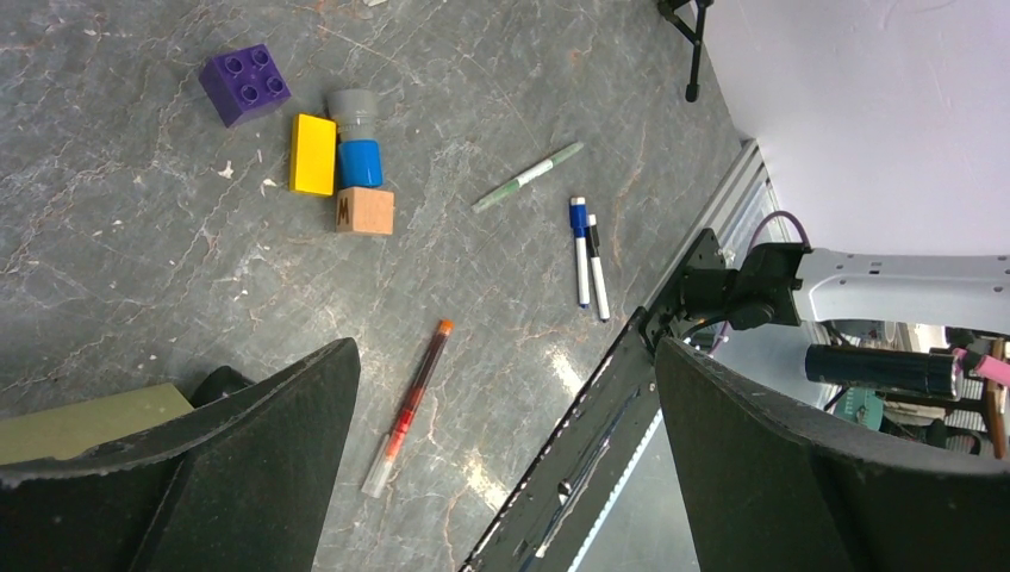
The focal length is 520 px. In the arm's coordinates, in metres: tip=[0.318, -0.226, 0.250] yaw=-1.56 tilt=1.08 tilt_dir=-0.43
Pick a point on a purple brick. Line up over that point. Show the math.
Purple brick: at (243, 84)
Spot straight below the gripper: (278, 328)
Error right in the image: about -0.031 m
Error up in the image: about 0.139 m
Image right, in the arm's axes = (cos(yaw), sin(yaw)) = (cos(-1.56), sin(-1.56)) = (0.011, -1.000)
Image up, in the arm's axes = (-sin(yaw), cos(yaw)) = (1.000, 0.011)
Move = error right * image right + error up * image up = -0.031 * (0.011, -1.000) + 0.139 * (1.000, 0.011) = (0.139, 0.033) m
Goal = tip + move = (0.318, -0.226) + (0.139, 0.033) = (0.457, -0.193) m
Distance to move = sqrt(0.139^2 + 0.033^2) = 0.143 m
Already lined up (within 0.02 m)? 0.143 >= 0.02, so no
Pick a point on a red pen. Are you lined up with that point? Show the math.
Red pen: at (380, 471)
Spot straight below the gripper: (278, 328)
Error right in the image: about 0.073 m
Error up in the image: about -0.108 m
Image right, in the arm's axes = (cos(yaw), sin(yaw)) = (cos(-1.56), sin(-1.56)) = (0.011, -1.000)
Image up, in the arm's axes = (-sin(yaw), cos(yaw)) = (1.000, 0.011)
Move = error right * image right + error up * image up = 0.073 * (0.011, -1.000) + (-0.108) * (1.000, 0.011) = (-0.107, -0.074) m
Goal = tip + move = (0.318, -0.226) + (-0.107, -0.074) = (0.211, -0.300) m
Distance to move = sqrt((-0.107)^2 + (-0.074)^2) = 0.130 m
Lined up (within 0.02 m)? 0.130 >= 0.02, so no
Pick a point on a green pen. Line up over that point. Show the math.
Green pen: at (559, 157)
Spot straight below the gripper: (278, 328)
Error right in the image: about 0.254 m
Error up in the image: about 0.157 m
Image right, in the arm's axes = (cos(yaw), sin(yaw)) = (cos(-1.56), sin(-1.56)) = (0.011, -1.000)
Image up, in the arm's axes = (-sin(yaw), cos(yaw)) = (1.000, 0.011)
Move = error right * image right + error up * image up = 0.254 * (0.011, -1.000) + 0.157 * (1.000, 0.011) = (0.160, -0.252) m
Goal = tip + move = (0.318, -0.226) + (0.160, -0.252) = (0.478, -0.478) m
Distance to move = sqrt(0.160^2 + (-0.252)^2) = 0.299 m
Already lined up (within 0.02 m)? 0.299 >= 0.02, so no
